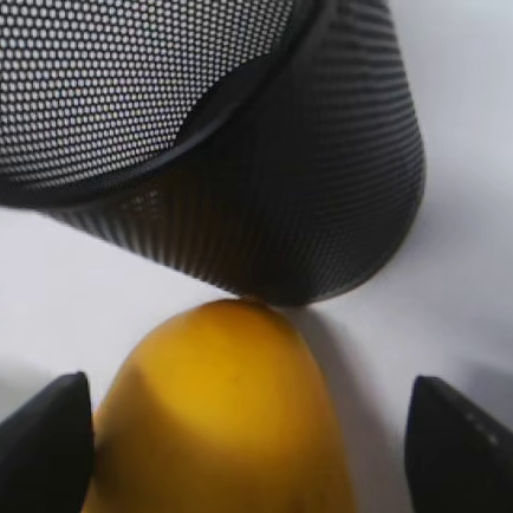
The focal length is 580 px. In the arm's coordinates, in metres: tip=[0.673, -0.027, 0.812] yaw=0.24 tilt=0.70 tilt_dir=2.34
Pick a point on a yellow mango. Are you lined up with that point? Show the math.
Yellow mango: at (223, 449)
Going straight down, the gripper lands at: (248, 434)
Gap right in the picture ≈ 0.001 m
Gap up in the picture ≈ -0.002 m
Picture right, in the arm's axes = (cos(yaw), sin(yaw)) = (cos(0.24), sin(0.24)) = (0.971, 0.238)
Picture up, in the arm's axes = (-sin(yaw), cos(yaw)) = (-0.238, 0.971)
Move = gap right × picture right + gap up × picture up = 0.001 × (0.971, 0.238) + (-0.002) × (-0.238, 0.971) = (0.001, -0.002) m
Target = tip + move = (0.673, -0.027) + (0.001, -0.002) = (0.674, -0.029) m
Length of the move = √(0.001² + (-0.002)²) = 0.002 m
Lined up (within 0.02 m)? 0.002 < 0.02, so yes
